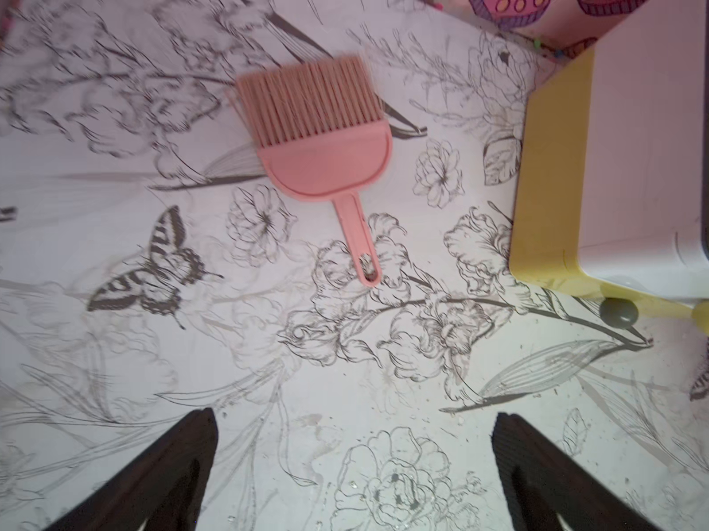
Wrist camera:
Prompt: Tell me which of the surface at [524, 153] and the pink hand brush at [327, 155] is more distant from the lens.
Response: The surface at [524, 153]

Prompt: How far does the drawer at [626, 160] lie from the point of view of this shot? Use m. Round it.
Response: 0.21 metres

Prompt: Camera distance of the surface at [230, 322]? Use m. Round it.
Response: 0.24 metres

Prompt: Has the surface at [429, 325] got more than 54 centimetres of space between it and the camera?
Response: No

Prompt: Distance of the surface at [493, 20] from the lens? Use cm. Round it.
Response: 34 centimetres

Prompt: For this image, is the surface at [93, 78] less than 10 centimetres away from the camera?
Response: No

